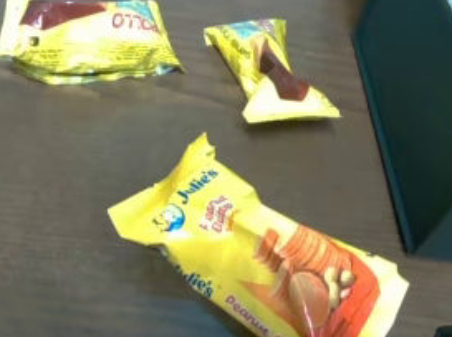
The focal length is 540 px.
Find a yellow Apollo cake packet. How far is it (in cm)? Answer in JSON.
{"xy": [75, 40], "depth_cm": 29.9}
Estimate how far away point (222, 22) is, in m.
0.370
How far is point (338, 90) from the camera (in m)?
0.332
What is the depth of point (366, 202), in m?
0.277
